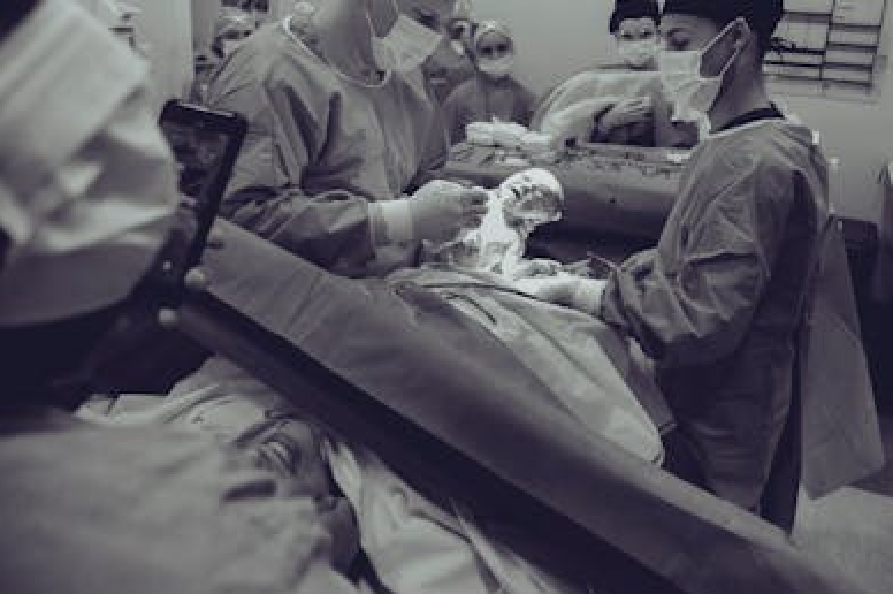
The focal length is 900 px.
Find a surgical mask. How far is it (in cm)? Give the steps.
Location: (691, 81)
Edge pixels: (682, 120), (726, 26)
Apparent size = √((726 − 682)² + (120 − 26)²) = 104 px
Real size ≈ 19.3 cm
Depth = focal length × real size ÷ apparent size = 900 × 19.3 ÷ 104 = 167.0 cm
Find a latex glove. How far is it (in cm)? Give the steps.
Location: (565, 291)
Edge pixels: (516, 284), (601, 295)
Apparent size = √((601 − 516)² + (295 − 284)²) = 86 px
Real size ≈ 15.7 cm
Depth = focal length × real size ÷ apparent size = 900 × 15.7 ÷ 86 = 164.3 cm
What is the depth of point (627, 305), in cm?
156.3
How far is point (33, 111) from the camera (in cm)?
67.4
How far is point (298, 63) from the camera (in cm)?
154.3
